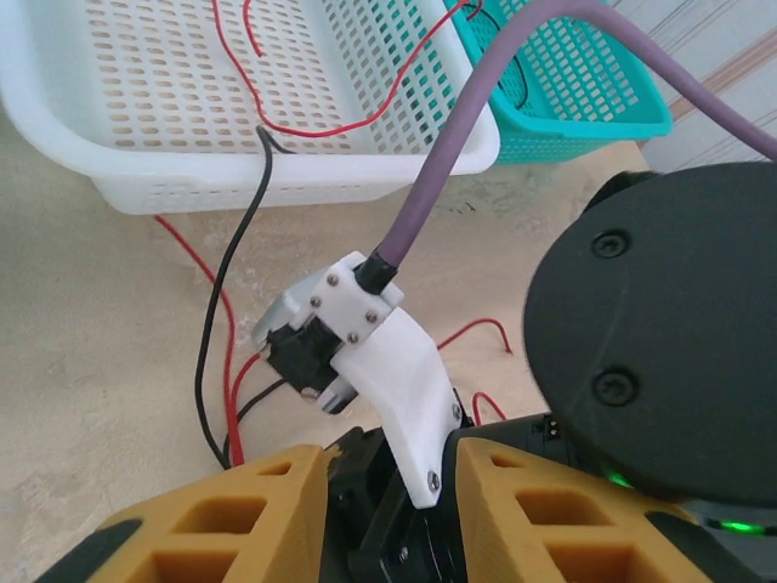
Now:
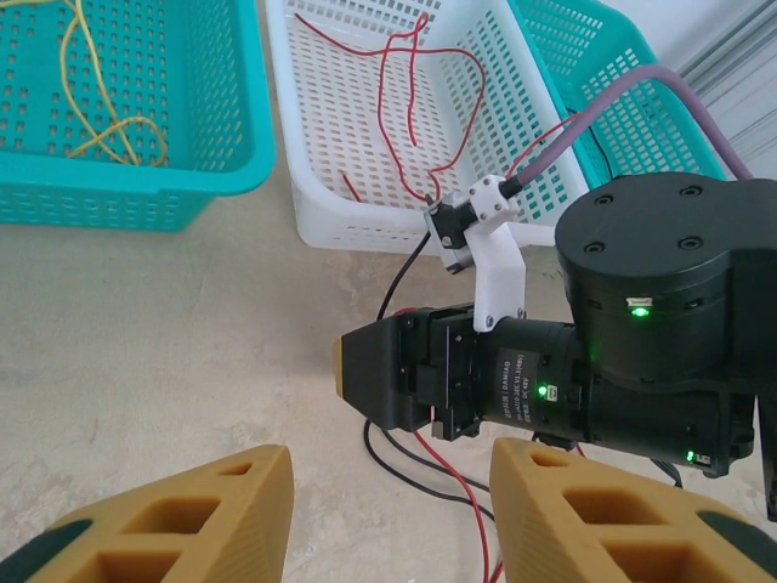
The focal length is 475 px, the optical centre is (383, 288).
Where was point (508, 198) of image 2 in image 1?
moved
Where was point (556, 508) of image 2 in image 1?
on the gripper
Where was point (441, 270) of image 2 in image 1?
[318, 221]
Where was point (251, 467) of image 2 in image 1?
on the gripper
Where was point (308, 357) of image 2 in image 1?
[136, 365]
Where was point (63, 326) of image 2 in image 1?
out of view
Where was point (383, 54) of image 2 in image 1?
out of view
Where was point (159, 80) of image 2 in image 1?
out of view
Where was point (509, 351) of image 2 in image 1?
moved
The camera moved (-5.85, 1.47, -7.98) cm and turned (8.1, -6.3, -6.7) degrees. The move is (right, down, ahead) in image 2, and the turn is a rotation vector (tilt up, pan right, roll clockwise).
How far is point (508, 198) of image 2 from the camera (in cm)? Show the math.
In image 1: it moved, so can't triangulate
Depth ≈ 22.6 cm
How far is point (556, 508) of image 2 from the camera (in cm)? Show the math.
In image 1: it moves with the camera, so can't triangulate
Depth ≈ 6.4 cm
